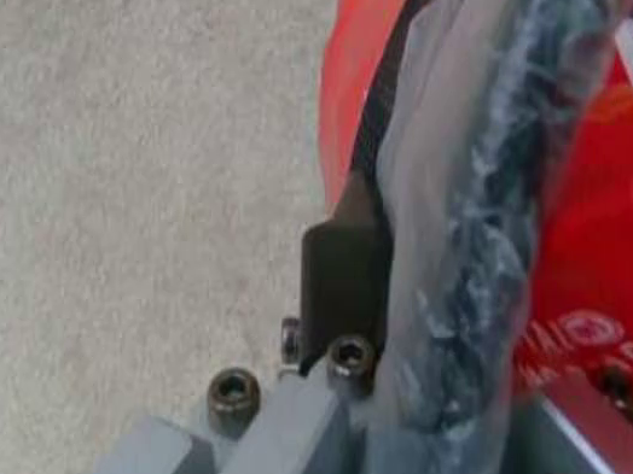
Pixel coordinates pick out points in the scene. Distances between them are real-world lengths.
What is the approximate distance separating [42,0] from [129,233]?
0.138 m

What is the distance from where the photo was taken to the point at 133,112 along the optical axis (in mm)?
425

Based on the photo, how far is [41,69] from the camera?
0.411 metres

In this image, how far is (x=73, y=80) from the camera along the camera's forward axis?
41.6 centimetres

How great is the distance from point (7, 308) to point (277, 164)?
0.201 metres

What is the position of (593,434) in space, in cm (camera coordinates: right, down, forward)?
(3.9, 2.1, 8.3)

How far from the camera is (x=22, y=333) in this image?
39.9 cm

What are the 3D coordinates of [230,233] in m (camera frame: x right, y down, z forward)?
(-0.064, -0.002, 0.438)

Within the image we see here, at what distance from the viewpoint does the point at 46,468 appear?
15.70 inches

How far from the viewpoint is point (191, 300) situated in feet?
1.404

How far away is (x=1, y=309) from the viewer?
397 millimetres

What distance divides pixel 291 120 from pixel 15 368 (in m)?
0.234

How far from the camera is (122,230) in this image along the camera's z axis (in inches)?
16.49

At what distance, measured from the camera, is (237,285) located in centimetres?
43.7

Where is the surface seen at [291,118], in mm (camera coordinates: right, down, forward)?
(-19, -69, 455)

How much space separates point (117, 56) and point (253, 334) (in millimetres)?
181

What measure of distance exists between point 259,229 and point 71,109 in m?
0.147

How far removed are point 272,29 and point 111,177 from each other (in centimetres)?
14.7
